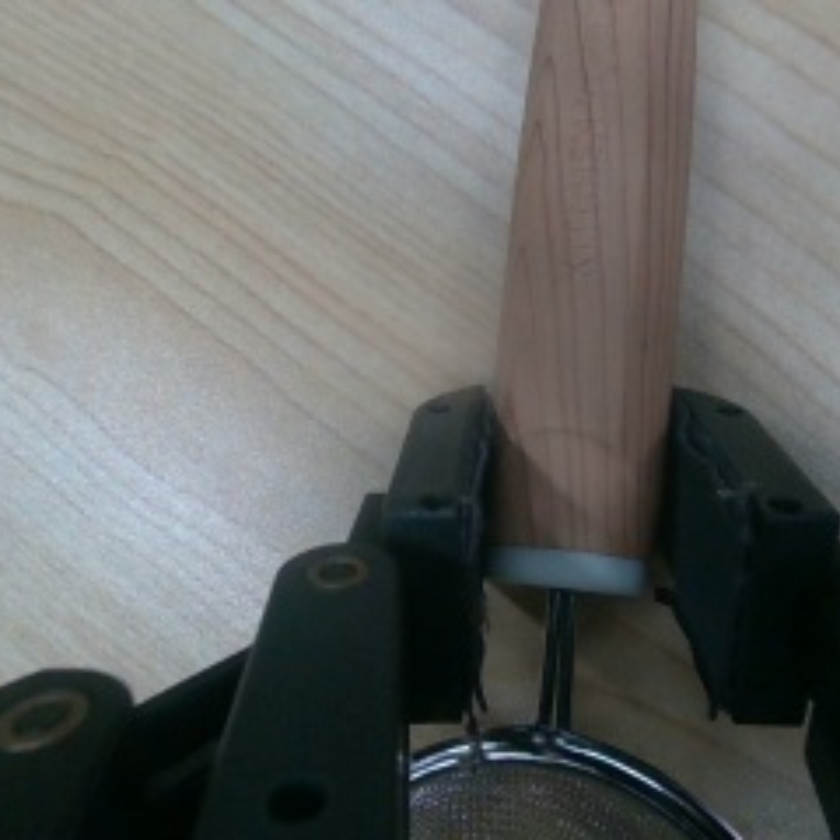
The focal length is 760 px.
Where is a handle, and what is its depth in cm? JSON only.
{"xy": [607, 131], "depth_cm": 8.8}
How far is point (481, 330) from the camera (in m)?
0.12
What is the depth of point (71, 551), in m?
0.12
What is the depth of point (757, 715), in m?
0.08
